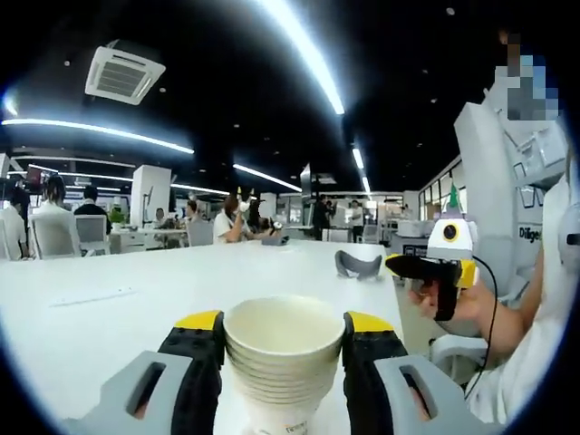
(1) Are the camera and the surface at (149, 140) more than 2 metres apart?
Solution: Yep.
(2) Which of the two, the surface at (162, 294) or the surface at (397, 241), is further from the camera? Use a full sentence.
Solution: As for the surface at (162, 294) and the surface at (397, 241), the farther away is the surface at (397, 241).
(3) So how far away from us is the surface at (179, 120) in this picture? Use a full sentence.
Solution: The distance from the camera to the surface at (179, 120) comes out to 2.71 metres.
(4) what's the real distance the surface at (135, 264) to the surface at (162, 294)
Use a full sentence.
Solution: The surface at (135, 264) and the surface at (162, 294) are 0.37 metres apart.
(5) How far are the surface at (305, 191) and the surface at (179, 120) from each other? Use a full sentence.
Solution: The Euclidean distance from the surface at (305, 191) to the surface at (179, 120) measures 2.77 metres.
(6) please estimate depth for the surface at (174, 319)
Use a full sentence.
Solution: From the look of it, the surface at (174, 319) is 0.28 metres from the camera.
